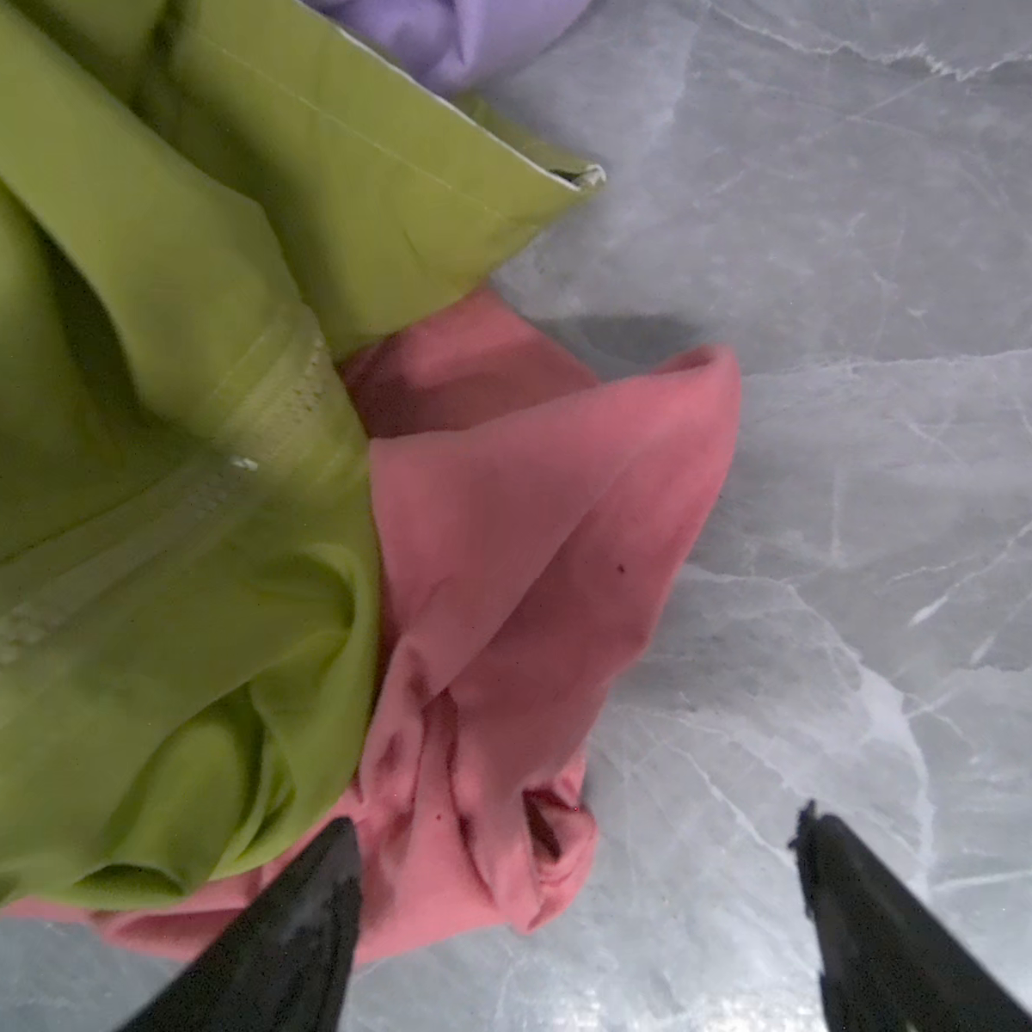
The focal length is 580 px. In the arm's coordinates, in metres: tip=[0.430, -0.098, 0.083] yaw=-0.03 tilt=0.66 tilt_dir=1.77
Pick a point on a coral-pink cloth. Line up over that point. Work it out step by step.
Coral-pink cloth: pixel (544, 478)
Spot straight below the gripper: (627, 761)
Offset right in the image: about -0.014 m
Offset up in the image: about 0.066 m
Image right, in the arm's axes = (cos(yaw), sin(yaw)) = (cos(-0.03), sin(-0.03)) = (1.000, -0.030)
Image up, in the arm's axes = (-sin(yaw), cos(yaw)) = (0.030, 1.000)
Move = offset right * image right + offset up * image up = -0.014 * (1.000, -0.030) + 0.066 * (0.030, 1.000) = (-0.012, 0.066) m
Goal = tip + move = (0.430, -0.098) + (-0.012, 0.066) = (0.418, -0.032) m
Distance to move = sqrt((-0.012)^2 + 0.066^2) = 0.067 m
Lined up before moving (within 0.02 m)? 0.067 >= 0.02, so no
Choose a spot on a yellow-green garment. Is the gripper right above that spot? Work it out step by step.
Yellow-green garment: pixel (125, 205)
Spot straight below the gripper: (627, 761)
Offset right in the image: about -0.078 m
Offset up in the image: about 0.104 m
Image right, in the arm's axes = (cos(yaw), sin(yaw)) = (cos(-0.03), sin(-0.03)) = (1.000, -0.030)
Image up, in the arm's axes = (-sin(yaw), cos(yaw)) = (0.030, 1.000)
Move = offset right * image right + offset up * image up = -0.078 * (1.000, -0.030) + 0.104 * (0.030, 1.000) = (-0.075, 0.106) m
Goal = tip + move = (0.430, -0.098) + (-0.075, 0.106) = (0.355, 0.008) m
Distance to move = sqrt((-0.075)^2 + 0.106^2) = 0.130 m
Lined up (within 0.02 m)? 0.130 >= 0.02, so no
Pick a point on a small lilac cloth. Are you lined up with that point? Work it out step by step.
Small lilac cloth: pixel (452, 40)
Spot straight below the gripper: (627, 761)
Offset right in the image: about -0.036 m
Offset up in the image: about 0.169 m
Image right, in the arm's axes = (cos(yaw), sin(yaw)) = (cos(-0.03), sin(-0.03)) = (1.000, -0.030)
Image up, in the arm's axes = (-sin(yaw), cos(yaw)) = (0.030, 1.000)
Move = offset right * image right + offset up * image up = -0.036 * (1.000, -0.030) + 0.169 * (0.030, 1.000) = (-0.031, 0.170) m
Goal = tip + move = (0.430, -0.098) + (-0.031, 0.170) = (0.399, 0.072) m
Distance to move = sqrt((-0.031)^2 + 0.170^2) = 0.173 m
Lined up (within 0.02 m)? 0.173 >= 0.02, so no
